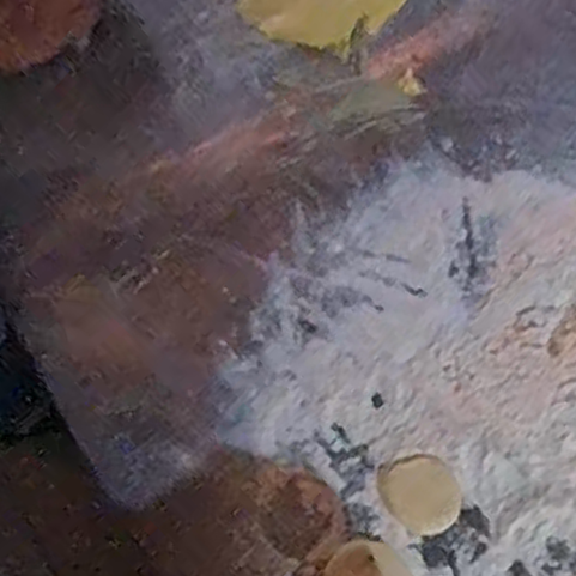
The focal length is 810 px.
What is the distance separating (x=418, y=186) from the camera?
22.68 inches

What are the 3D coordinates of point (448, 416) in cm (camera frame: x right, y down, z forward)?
(10.2, 8.2, 51.0)

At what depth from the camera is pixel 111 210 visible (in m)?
0.566

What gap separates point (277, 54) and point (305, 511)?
33.2 centimetres

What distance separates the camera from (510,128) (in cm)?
58.6

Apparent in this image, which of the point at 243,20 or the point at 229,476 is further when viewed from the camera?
the point at 243,20

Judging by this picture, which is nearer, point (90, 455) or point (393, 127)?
point (90, 455)

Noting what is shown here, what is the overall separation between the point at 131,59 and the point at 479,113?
257mm

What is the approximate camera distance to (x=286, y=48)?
61.3 cm

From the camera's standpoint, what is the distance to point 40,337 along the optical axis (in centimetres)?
52.1

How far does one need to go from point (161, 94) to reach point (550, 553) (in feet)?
1.349

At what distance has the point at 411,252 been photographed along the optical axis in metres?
0.558

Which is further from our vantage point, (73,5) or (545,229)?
(73,5)

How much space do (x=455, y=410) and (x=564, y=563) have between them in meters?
0.112

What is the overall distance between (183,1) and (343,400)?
330 mm

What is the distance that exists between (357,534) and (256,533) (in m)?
0.062

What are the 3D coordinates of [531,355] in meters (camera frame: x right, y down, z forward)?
(0.156, 0.044, 0.518)

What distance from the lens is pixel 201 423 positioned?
1.715 ft

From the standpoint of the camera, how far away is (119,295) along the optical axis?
0.544 m

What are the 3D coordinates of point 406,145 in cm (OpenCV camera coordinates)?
(8.5, -10.1, 58.9)

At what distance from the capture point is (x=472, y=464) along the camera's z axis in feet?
1.615
